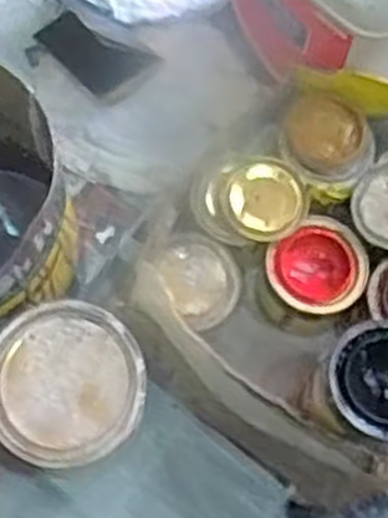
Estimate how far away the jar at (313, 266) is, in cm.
69.8
